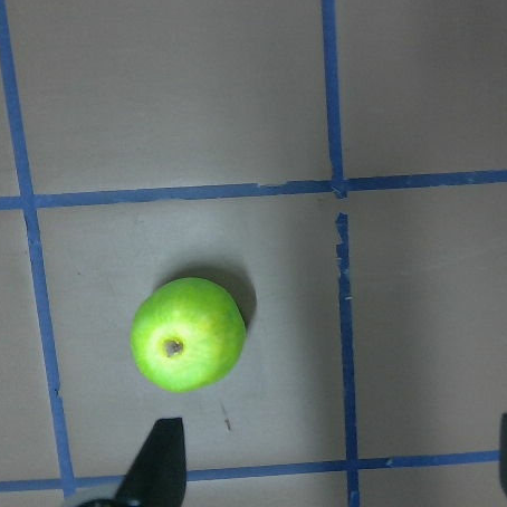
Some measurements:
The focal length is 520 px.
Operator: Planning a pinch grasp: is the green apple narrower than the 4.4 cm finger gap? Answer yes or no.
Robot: no
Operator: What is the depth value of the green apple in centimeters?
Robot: I'd say 35.4 cm.
